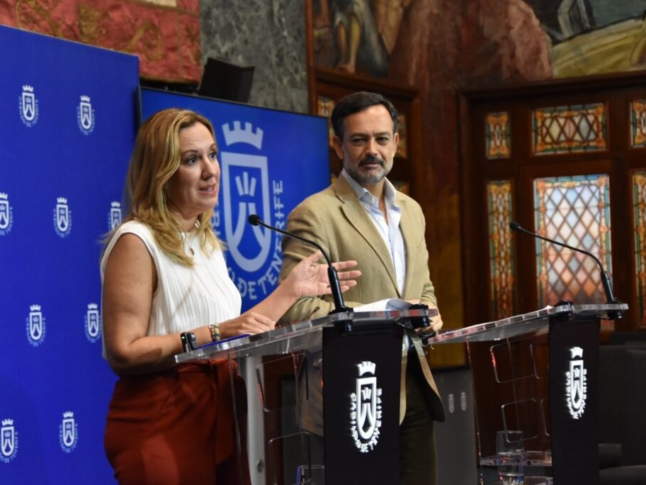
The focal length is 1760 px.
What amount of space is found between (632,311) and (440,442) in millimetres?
3952

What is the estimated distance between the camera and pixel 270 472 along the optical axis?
3.69 metres

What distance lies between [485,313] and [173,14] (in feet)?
18.4

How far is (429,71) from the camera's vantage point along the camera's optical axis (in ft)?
46.6

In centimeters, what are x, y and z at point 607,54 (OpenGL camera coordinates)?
(216, 143, -1343)

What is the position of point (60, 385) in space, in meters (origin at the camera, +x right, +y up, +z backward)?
(-1.04, -0.57, -7.00)

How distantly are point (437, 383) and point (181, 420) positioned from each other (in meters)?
6.28

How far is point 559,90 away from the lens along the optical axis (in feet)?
45.1

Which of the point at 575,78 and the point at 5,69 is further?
the point at 575,78

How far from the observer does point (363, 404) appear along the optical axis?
12.4 ft

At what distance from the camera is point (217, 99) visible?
8.81m

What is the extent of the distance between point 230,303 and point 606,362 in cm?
381

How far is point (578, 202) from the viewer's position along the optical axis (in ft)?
45.1

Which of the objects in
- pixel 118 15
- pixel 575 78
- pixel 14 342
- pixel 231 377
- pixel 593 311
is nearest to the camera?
pixel 231 377

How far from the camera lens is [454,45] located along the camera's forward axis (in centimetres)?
1424

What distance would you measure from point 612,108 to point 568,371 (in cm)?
872

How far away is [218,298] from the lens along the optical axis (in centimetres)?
422

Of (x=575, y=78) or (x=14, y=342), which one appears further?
(x=575, y=78)

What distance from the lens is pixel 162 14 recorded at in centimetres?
915

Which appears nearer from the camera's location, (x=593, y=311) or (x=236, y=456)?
(x=236, y=456)

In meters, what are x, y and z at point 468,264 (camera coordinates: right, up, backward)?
(1.16, -0.17, -14.11)

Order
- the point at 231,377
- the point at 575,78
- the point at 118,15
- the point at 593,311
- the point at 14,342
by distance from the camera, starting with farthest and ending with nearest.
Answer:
the point at 575,78 → the point at 118,15 → the point at 14,342 → the point at 593,311 → the point at 231,377

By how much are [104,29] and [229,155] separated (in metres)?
0.90
